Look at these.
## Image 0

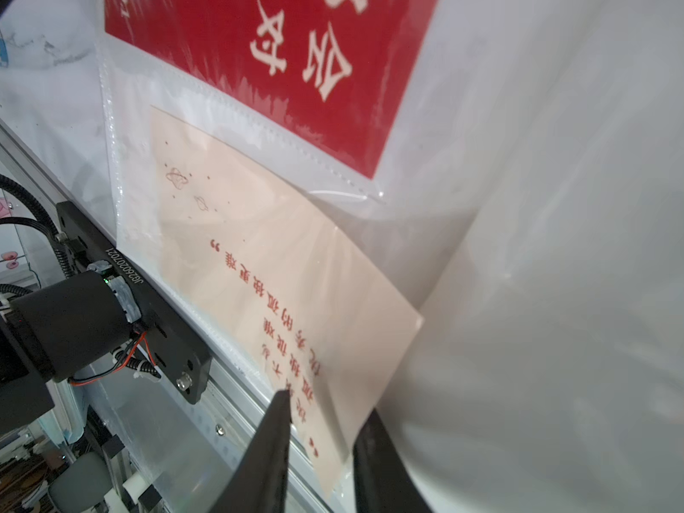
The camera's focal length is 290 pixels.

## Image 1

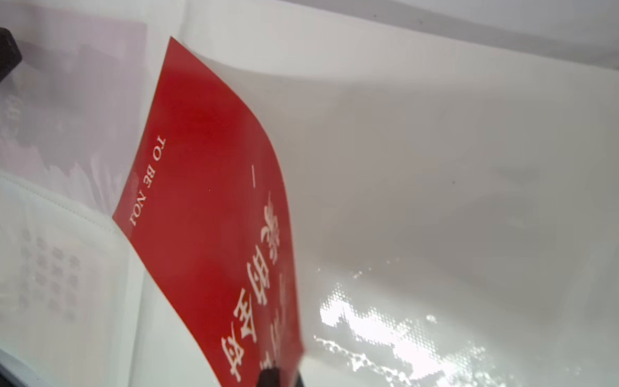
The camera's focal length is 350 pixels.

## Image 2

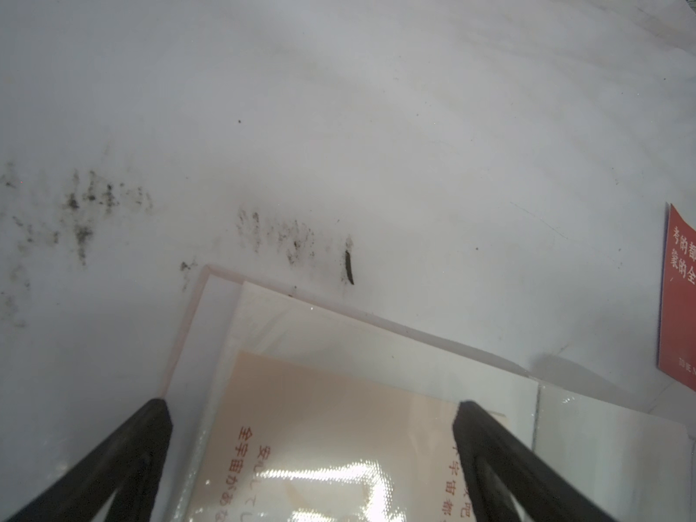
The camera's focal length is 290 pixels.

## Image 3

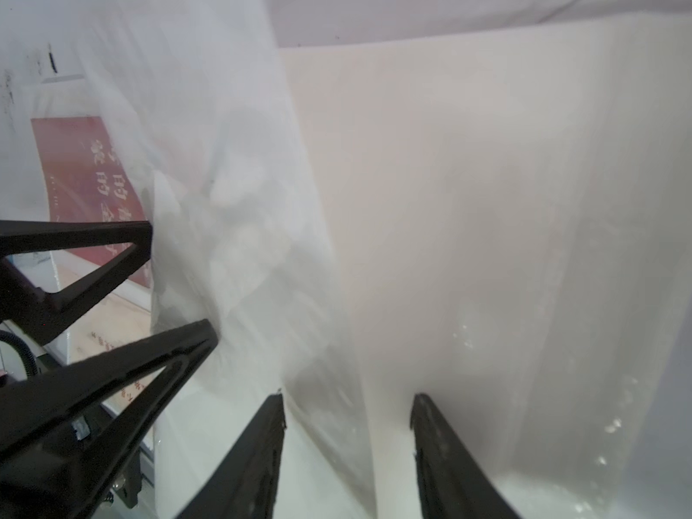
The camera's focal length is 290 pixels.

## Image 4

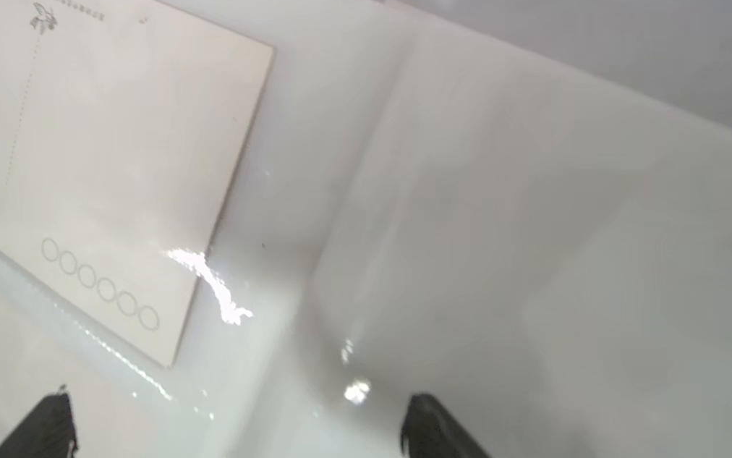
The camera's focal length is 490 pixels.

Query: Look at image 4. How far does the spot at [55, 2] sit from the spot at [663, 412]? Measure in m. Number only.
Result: 0.183
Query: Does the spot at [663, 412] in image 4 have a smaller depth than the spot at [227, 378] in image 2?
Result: nope
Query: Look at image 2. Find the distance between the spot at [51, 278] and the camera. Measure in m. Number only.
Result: 0.083
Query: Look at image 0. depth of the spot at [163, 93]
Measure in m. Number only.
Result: 0.110
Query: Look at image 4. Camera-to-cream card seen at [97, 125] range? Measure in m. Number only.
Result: 0.130
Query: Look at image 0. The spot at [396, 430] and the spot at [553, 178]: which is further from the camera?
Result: spot at [396, 430]
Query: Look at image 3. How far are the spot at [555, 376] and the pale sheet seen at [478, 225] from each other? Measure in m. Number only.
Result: 0.048
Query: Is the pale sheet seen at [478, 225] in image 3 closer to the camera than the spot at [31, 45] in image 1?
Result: yep
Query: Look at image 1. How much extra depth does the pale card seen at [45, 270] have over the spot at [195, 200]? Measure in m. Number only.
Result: 0.049
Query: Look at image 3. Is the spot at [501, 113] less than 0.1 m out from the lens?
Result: yep
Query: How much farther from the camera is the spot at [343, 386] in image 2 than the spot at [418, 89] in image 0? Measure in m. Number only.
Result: 0.057
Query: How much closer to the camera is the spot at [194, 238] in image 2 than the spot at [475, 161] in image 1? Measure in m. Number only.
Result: 0.028
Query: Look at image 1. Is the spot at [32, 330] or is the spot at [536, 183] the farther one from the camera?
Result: spot at [32, 330]
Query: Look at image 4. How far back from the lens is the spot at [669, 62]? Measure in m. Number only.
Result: 0.113
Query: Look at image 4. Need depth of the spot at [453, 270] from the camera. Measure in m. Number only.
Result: 0.127
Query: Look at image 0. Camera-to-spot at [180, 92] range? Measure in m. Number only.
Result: 0.104
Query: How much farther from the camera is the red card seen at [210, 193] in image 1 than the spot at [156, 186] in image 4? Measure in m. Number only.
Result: 0.022
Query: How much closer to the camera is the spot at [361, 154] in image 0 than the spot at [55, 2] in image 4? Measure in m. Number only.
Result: 0.045
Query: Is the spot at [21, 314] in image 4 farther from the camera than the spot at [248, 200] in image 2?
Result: yep
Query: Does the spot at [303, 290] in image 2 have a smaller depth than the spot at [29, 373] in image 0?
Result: yep
